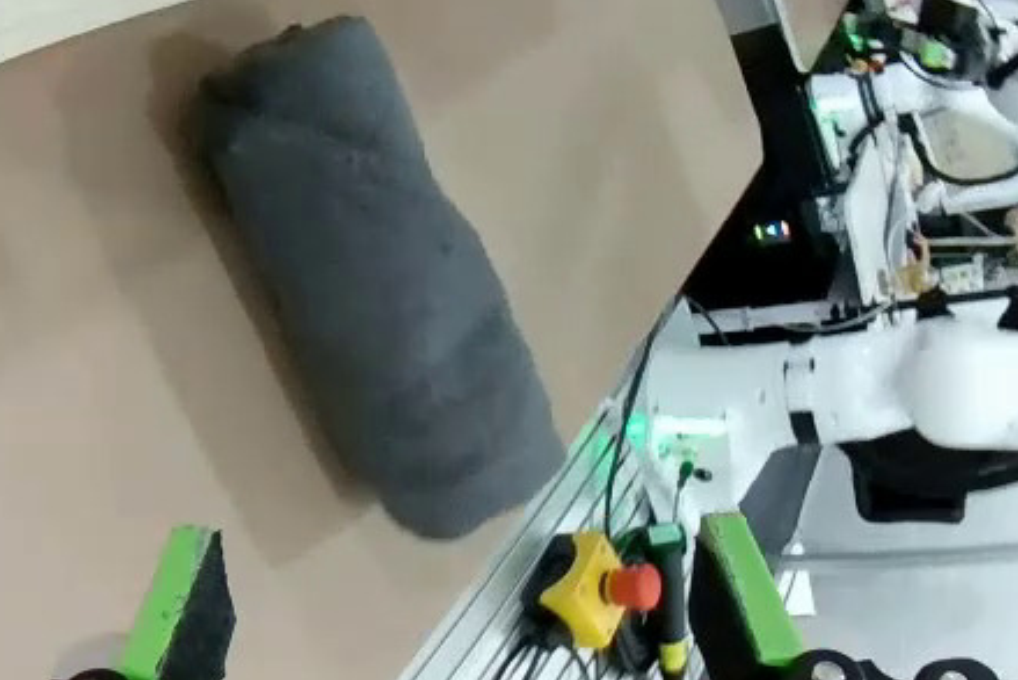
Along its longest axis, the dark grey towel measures 20.5cm.
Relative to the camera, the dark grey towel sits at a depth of 31.9cm.
